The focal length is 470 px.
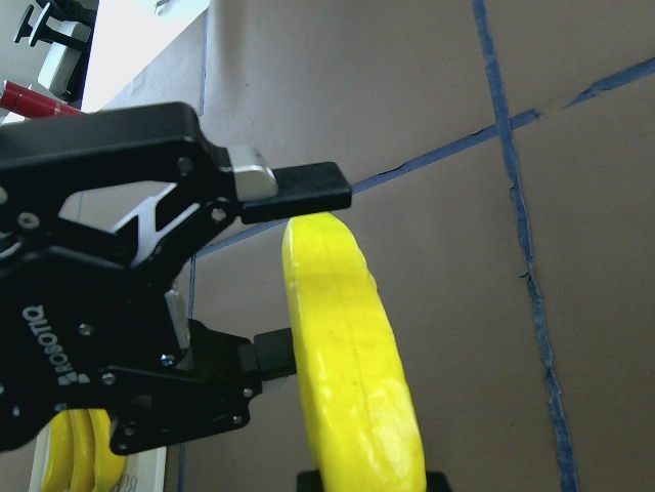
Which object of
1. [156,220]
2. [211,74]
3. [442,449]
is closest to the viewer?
[156,220]

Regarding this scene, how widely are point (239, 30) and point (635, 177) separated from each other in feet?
1.74

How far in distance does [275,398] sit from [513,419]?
0.724 ft

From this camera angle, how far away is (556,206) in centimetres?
30.8

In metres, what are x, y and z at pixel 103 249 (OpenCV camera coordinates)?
(-0.074, 0.002, 0.157)

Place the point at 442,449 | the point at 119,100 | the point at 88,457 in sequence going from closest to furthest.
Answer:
the point at 442,449 → the point at 88,457 → the point at 119,100

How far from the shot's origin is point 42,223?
13.9 centimetres

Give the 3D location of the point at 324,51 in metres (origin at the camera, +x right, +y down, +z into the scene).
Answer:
(-0.004, -0.206, 0.506)

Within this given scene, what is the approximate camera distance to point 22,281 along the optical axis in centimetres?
14.7

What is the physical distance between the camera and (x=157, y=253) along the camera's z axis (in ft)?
0.51

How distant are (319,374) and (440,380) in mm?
229

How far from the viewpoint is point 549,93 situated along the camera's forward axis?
12.92 inches

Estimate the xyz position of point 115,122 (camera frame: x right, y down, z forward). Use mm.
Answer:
(-63, -36, 139)

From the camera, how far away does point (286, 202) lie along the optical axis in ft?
0.50

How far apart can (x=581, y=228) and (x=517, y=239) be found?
1.58 inches

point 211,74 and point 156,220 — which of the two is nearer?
point 156,220

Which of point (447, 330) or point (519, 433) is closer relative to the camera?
point (519, 433)

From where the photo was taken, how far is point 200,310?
1.818 ft

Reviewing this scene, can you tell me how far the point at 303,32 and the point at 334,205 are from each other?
1.471 ft

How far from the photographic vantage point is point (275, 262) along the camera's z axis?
48.2 cm

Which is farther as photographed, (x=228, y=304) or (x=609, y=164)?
(x=228, y=304)

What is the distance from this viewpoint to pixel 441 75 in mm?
395

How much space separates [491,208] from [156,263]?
0.25 m
